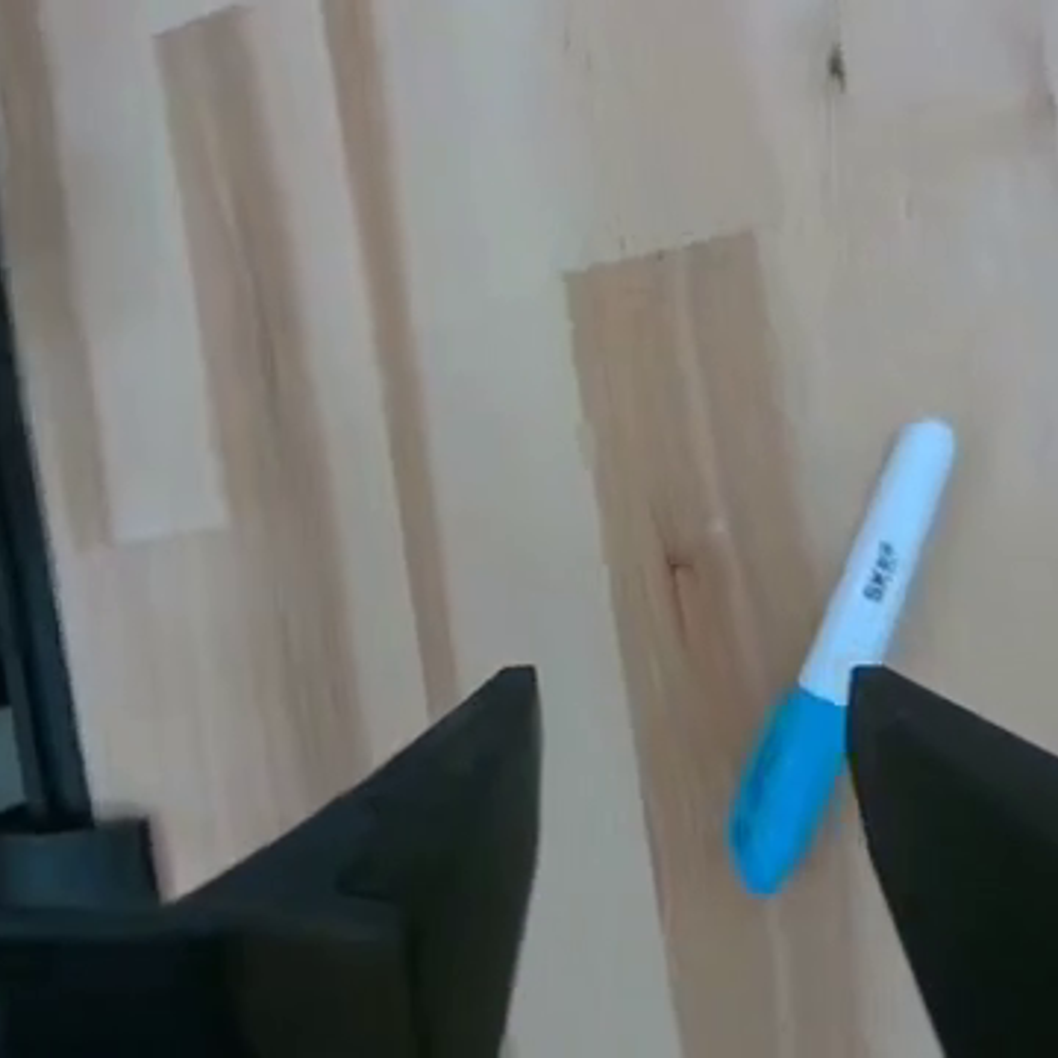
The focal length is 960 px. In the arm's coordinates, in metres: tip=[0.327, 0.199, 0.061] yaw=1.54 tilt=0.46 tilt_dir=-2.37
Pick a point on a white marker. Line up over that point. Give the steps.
White marker: at (797, 759)
Where the gripper would land: (784, 621)
Gap right in the picture ≈ 0.004 m
Gap up in the picture ≈ -0.024 m
Picture right, in the arm's axes = (cos(yaw), sin(yaw)) = (cos(1.54), sin(1.54)) = (0.031, 1.000)
Picture up, in the arm's axes = (-sin(yaw), cos(yaw)) = (-1.000, 0.031)
Move = gap right × picture right + gap up × picture up = 0.004 × (0.031, 1.000) + (-0.024) × (-1.000, 0.031) = (0.024, 0.003) m
Target = tip + move = (0.327, 0.199) + (0.024, 0.003) = (0.351, 0.202) m
Distance to move = √(0.024² + 0.003²) = 0.024 m
Lined up already (within 0.02 m)? 0.024 ≥ 0.02, so no
